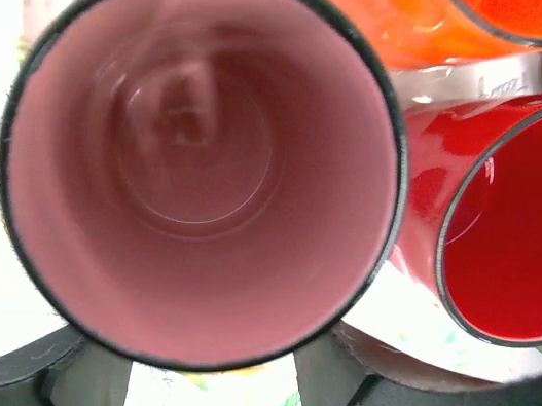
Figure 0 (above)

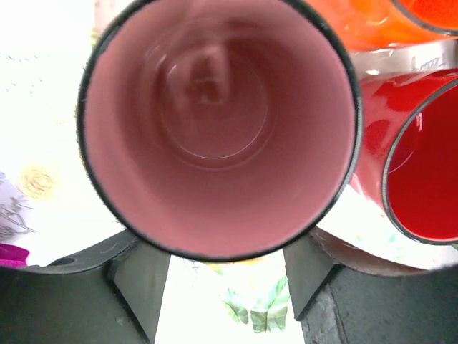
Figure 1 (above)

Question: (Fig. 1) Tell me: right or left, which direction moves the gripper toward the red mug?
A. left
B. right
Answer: B. right

